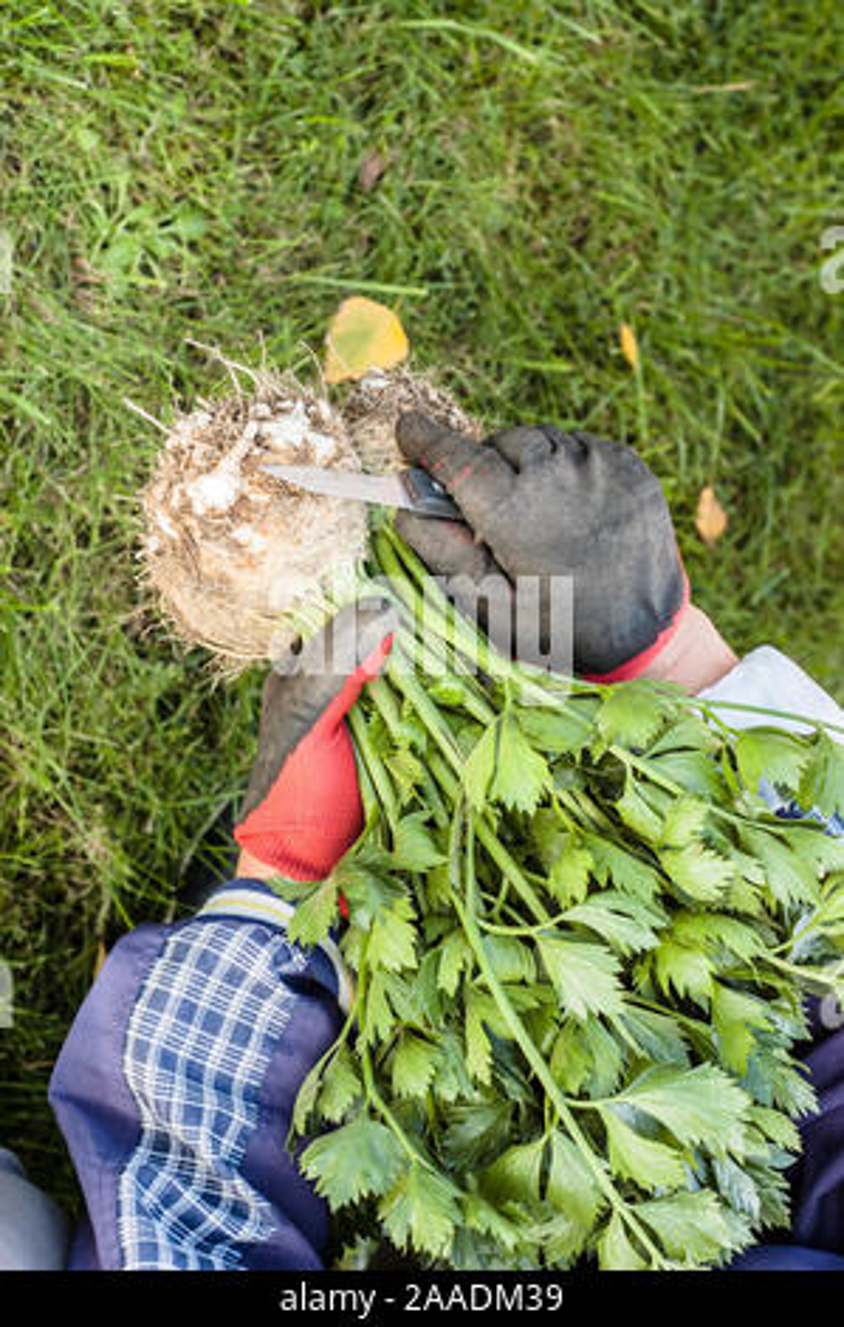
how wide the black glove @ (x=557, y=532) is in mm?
112 millimeters
